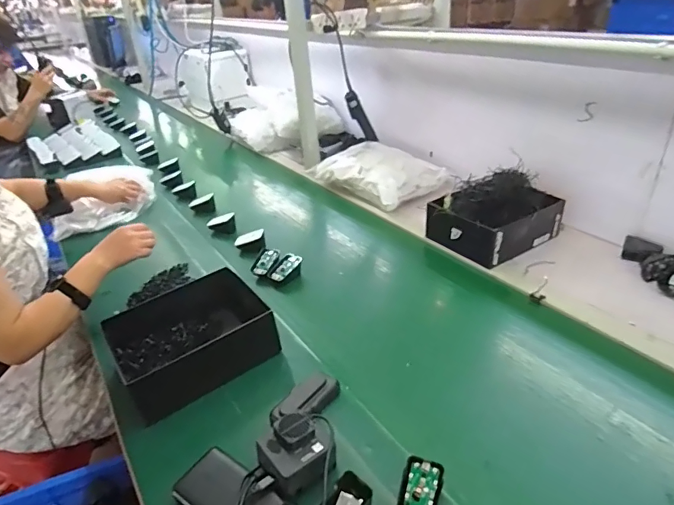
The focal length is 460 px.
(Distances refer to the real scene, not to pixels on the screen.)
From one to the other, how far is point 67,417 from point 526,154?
3.824 ft

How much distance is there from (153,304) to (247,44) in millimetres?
1786

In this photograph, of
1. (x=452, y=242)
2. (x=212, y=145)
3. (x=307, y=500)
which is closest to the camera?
(x=307, y=500)

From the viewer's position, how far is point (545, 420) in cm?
63.1

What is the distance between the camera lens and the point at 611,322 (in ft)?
2.56

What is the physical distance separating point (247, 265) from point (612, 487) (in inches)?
30.88

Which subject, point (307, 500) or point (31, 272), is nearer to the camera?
point (307, 500)

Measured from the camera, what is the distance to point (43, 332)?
0.81 meters

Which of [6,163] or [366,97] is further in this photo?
[6,163]

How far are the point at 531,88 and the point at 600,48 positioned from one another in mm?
171

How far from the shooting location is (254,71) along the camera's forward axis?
2279 millimetres

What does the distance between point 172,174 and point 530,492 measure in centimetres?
136.3

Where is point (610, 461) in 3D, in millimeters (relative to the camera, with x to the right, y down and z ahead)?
(337, 257, 566)

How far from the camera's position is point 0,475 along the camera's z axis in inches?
39.85

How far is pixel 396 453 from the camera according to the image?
593 mm

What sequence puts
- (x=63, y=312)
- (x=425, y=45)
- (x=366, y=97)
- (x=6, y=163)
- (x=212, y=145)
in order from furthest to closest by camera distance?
(x=6, y=163), (x=212, y=145), (x=366, y=97), (x=425, y=45), (x=63, y=312)

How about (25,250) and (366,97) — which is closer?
(25,250)

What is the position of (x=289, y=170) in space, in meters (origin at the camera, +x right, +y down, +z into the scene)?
(-0.178, -0.306, 1.710)

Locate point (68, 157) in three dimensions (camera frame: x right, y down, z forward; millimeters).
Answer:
(-1056, -374, 1808)

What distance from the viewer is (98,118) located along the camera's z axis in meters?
2.26

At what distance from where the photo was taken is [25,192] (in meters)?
1.15

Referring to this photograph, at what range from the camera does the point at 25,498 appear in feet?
2.62

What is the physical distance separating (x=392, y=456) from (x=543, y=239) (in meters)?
0.65
